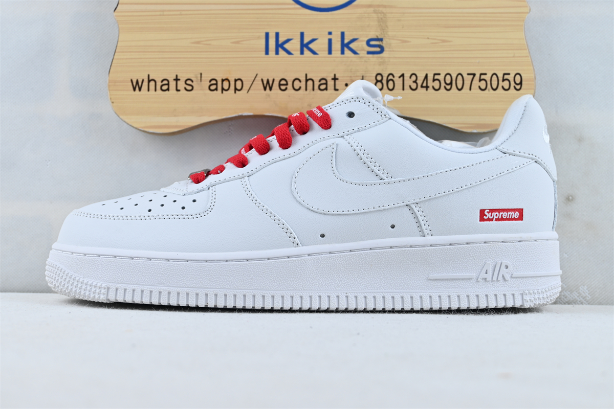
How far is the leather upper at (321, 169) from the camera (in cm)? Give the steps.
Opposite edges: (75, 210), (557, 178)
Real span ≈ 28.1 cm
Span in the image = √((557 - 75)² + (210 - 178)²) = 483 px
Focal length ≈ 890 px
Distance from the camera = focal length × real span / span in the image = 890 × 28.1 / 483 = 51.8 cm
